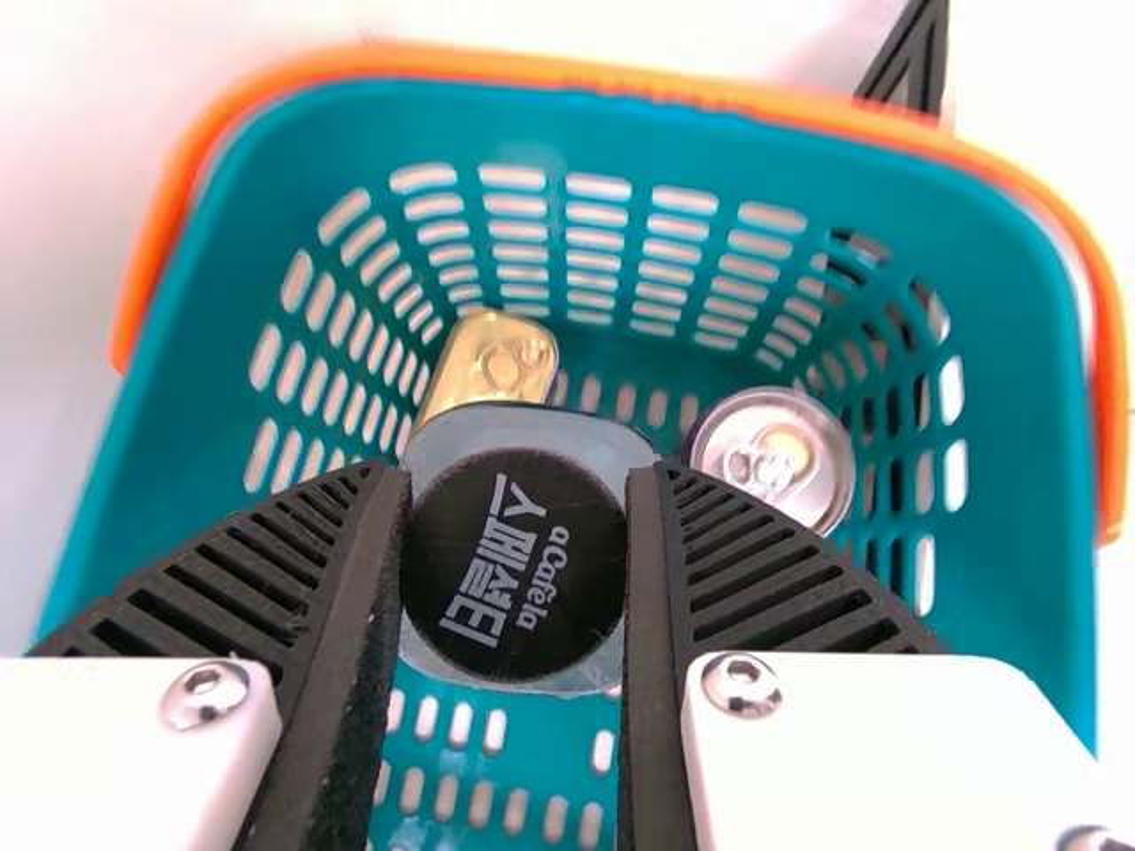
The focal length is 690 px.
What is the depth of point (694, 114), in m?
0.226
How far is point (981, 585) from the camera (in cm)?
20.0
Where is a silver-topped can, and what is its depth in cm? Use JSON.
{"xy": [775, 458], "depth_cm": 22.7}
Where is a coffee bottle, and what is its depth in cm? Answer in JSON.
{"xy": [515, 566], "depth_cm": 11.2}
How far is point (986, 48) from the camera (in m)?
0.274
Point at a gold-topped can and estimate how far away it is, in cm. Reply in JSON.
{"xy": [493, 362], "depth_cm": 34.4}
